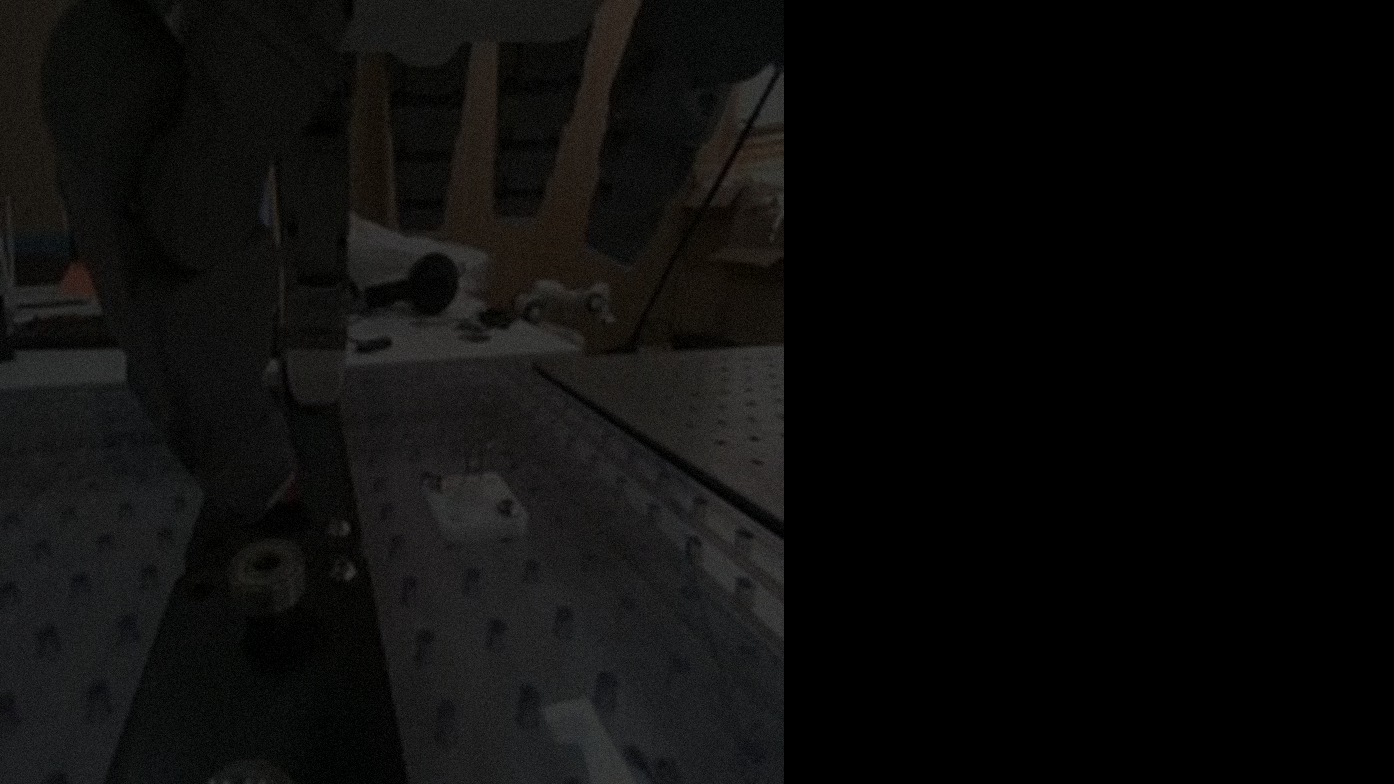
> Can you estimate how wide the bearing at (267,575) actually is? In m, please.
0.022
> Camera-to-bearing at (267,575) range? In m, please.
0.142
